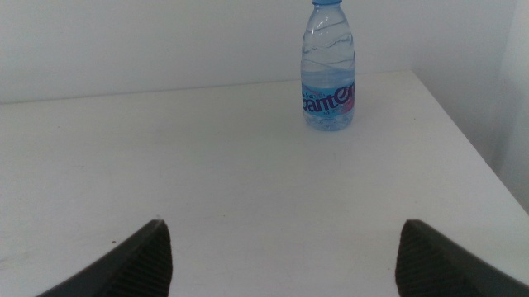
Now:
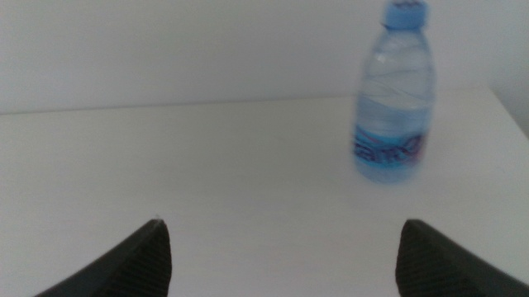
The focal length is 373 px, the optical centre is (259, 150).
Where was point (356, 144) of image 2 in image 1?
[303, 100]
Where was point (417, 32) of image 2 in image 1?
[338, 8]
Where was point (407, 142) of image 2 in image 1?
[337, 91]
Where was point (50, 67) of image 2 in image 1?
[52, 60]
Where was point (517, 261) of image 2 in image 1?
[416, 165]
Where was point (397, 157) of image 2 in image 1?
[332, 105]
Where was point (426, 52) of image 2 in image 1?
[345, 24]
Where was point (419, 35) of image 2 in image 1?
[340, 10]
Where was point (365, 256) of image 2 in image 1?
[309, 171]
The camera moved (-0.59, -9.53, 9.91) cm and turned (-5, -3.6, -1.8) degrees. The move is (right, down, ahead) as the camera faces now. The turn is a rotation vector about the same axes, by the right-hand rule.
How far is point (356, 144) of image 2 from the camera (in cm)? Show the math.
Same point in image 1: (303, 100)
Lens distortion: small
Without the rotation = (303, 100) rotated by (5, 3.6, 1.8) degrees = (330, 68)
Parallax in y = 68 − 144 = -76 px
Pixels from centre = 68 − 150 = -82 px
Depth = (focal length × move down − pixels from centre × move ahead) / parallax = (373 × (-9.53) − (-82) × 9.91) / (-76) = (-3554.69 − (-812.62)) / (-76) = -2742.07 / (-76) = 36.1 cm
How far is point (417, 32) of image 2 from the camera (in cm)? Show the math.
Same point in image 1: (338, 8)
Lens distortion: small
Without the rotation = (338, 8) rotated by (5, 3.6, 1.8) degrees = (372, -30)
Parallax in y = -30 − 32 = -62 px
Pixels from centre = -30 − 150 = -180 px
Depth = (focal length × move down − pixels from centre × move ahead) / parallax = (373 × (-9.53) − (-180) × 9.91) / (-62) = (-3554.69 − (-1783.8)) / (-62) = -1770.89 / (-62) = 28.6 cm
